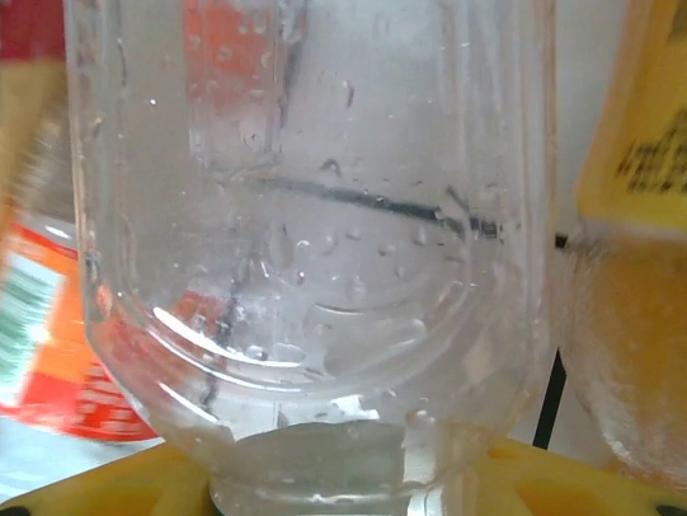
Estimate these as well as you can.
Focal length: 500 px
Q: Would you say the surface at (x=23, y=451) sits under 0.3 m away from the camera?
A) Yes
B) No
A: A
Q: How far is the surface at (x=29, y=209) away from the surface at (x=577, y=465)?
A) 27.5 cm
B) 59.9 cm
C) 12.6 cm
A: C
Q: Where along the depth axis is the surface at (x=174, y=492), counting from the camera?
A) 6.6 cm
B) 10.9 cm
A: A
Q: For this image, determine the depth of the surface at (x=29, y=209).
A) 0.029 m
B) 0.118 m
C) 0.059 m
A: B
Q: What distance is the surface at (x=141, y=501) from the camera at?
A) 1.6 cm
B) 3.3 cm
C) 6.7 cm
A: C
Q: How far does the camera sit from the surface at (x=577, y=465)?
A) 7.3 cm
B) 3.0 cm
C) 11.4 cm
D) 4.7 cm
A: A
